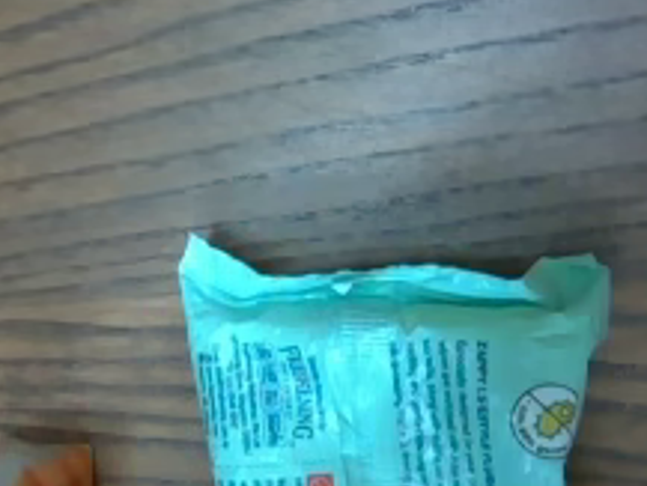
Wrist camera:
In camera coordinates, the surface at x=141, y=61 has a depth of 21.2 cm.
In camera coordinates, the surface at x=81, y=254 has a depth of 21.7 cm.
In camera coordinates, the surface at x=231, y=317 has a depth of 19.0 cm.
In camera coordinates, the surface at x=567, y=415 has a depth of 17.8 cm.
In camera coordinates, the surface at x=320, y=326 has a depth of 18.4 cm.
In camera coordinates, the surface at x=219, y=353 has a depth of 19.0 cm.
